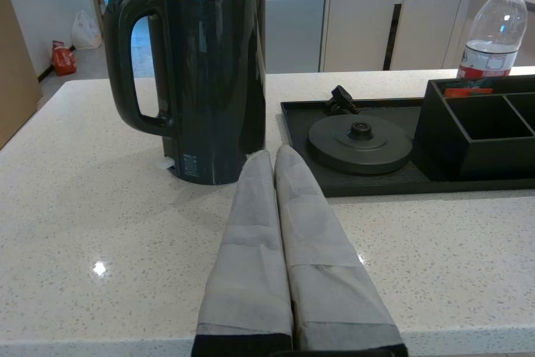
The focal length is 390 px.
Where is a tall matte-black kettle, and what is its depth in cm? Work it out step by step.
Location: (207, 72)
Edges: (108, 77), (264, 78)
Apparent span = √((264 − 108)² + (78 − 77)²) = 156 px
Actual span ≈ 17.2 cm
Distance from the camera = focal length × actual span / apparent span = 390 × 17.2 / 156 = 43.0 cm
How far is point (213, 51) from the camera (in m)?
0.399
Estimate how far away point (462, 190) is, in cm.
46.6
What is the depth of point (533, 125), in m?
0.514
